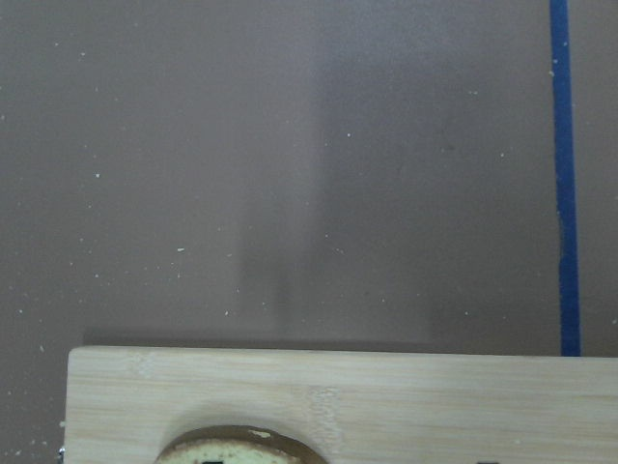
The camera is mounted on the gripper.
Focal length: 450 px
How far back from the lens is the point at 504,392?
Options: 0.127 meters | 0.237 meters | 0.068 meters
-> 0.237 meters
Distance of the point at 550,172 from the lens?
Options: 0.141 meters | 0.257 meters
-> 0.257 meters
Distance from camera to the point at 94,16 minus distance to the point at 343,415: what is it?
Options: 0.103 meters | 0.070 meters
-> 0.070 meters
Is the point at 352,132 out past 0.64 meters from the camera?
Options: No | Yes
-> No
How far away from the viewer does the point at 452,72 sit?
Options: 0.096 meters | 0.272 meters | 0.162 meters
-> 0.272 meters
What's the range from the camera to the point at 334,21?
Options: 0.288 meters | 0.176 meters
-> 0.288 meters
